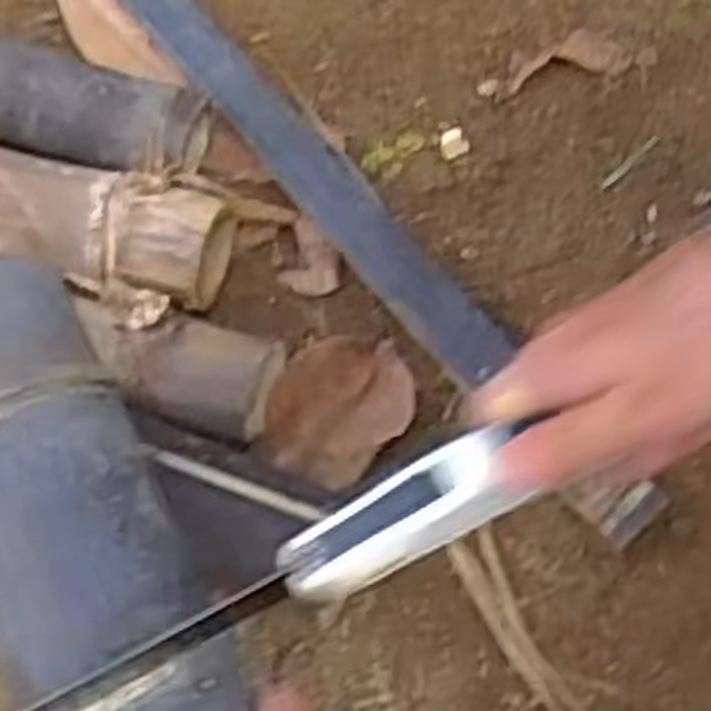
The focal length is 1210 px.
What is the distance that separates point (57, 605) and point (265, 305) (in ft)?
0.969

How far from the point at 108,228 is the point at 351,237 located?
0.472 ft

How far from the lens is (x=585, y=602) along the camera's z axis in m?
0.639

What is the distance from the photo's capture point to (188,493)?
61.4 cm

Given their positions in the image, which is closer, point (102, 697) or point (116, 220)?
point (102, 697)

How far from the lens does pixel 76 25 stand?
0.806m

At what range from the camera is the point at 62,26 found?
0.807 meters

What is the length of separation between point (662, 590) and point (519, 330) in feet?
0.534

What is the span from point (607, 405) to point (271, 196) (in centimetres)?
37.6

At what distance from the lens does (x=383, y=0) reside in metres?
0.793

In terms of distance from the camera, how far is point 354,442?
0.671 meters

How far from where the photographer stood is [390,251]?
2.369 ft

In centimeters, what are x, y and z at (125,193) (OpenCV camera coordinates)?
(-12.8, -9.1, 67.9)

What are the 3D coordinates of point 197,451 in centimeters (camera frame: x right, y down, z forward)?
(-7.9, 4.7, 62.4)

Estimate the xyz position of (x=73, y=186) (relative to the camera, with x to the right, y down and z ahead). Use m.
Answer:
(-0.158, -0.096, 0.686)

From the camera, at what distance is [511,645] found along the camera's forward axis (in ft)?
2.052

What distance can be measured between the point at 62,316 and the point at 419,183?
288 millimetres

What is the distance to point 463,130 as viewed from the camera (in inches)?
30.01

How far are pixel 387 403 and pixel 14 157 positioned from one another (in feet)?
0.846
